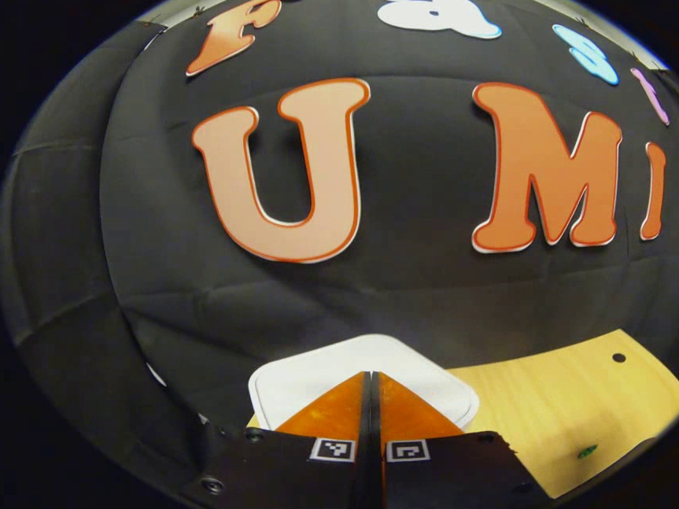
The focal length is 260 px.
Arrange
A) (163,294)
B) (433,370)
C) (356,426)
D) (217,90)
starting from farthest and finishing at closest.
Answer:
(163,294) → (217,90) → (433,370) → (356,426)

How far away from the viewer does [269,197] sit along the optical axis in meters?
0.412

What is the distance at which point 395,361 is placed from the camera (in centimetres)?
30.2

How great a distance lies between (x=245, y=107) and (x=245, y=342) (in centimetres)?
57.3

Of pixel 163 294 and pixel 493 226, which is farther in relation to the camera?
pixel 163 294

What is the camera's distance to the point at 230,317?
0.516 meters

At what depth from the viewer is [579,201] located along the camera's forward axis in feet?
0.954

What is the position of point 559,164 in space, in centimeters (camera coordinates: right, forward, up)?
(36.3, 27.5, 17.5)

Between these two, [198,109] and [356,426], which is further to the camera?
[198,109]

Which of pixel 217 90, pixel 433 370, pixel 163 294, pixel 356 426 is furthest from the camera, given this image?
pixel 163 294

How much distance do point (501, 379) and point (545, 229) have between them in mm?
451

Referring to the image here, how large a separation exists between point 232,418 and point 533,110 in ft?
4.021

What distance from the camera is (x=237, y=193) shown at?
0.418 meters

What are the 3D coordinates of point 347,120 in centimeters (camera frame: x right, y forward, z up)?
(0.6, 31.3, 21.6)

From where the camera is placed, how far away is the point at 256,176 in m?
0.403

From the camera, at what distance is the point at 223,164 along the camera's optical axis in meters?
0.400

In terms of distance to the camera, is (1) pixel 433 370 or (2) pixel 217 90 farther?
(2) pixel 217 90

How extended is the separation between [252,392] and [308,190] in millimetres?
344

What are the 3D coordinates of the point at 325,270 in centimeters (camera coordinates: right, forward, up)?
(-2.5, 44.3, -3.2)

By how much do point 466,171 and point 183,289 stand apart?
0.609 metres

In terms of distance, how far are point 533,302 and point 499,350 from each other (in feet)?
0.568

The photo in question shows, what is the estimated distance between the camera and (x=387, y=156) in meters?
0.347

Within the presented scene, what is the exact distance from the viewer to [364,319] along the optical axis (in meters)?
0.480
